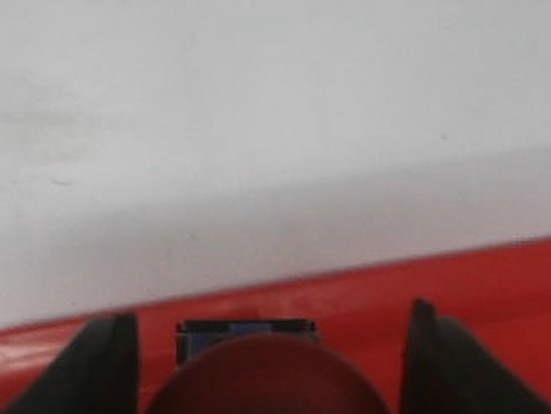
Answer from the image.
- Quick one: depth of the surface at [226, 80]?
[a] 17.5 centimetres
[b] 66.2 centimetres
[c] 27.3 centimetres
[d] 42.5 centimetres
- c
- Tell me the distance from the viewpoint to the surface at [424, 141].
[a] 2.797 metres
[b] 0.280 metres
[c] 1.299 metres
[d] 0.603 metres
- b
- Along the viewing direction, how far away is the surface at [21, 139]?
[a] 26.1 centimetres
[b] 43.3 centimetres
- a
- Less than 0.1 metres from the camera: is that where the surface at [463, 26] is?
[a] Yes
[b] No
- b
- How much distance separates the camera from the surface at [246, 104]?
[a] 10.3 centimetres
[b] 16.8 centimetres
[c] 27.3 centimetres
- c
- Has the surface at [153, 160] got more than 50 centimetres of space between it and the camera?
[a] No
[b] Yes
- a
